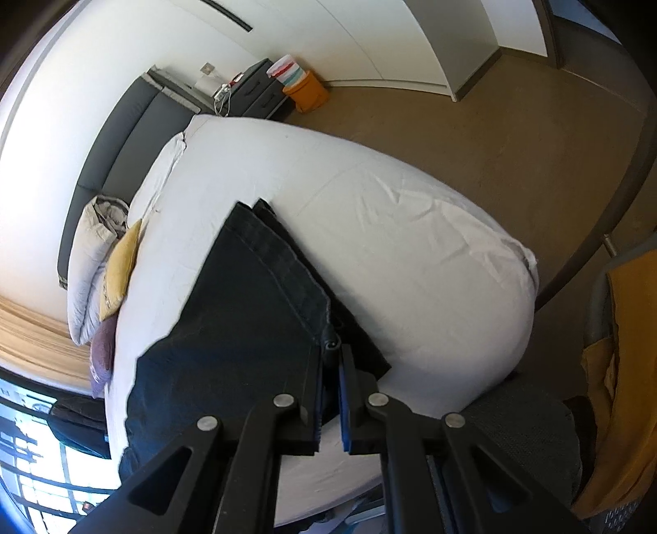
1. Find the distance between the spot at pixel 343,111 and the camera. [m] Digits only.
1.250
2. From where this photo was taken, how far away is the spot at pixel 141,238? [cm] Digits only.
97.7
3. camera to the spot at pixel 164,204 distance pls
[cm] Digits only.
80.5
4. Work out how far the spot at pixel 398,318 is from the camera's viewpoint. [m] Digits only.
0.151
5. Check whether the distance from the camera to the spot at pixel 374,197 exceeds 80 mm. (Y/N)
Y
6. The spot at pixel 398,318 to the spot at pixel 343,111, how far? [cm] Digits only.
152.1
